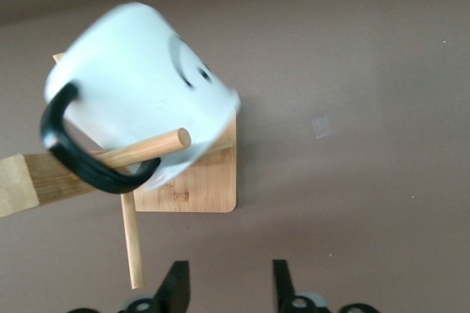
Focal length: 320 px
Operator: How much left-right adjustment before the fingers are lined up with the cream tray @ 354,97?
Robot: The camera can't see the cream tray from here.
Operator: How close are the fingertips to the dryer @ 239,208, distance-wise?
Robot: The camera can't see the dryer from here.
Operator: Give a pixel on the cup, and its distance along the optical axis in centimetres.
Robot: 142,89, 17.3 cm
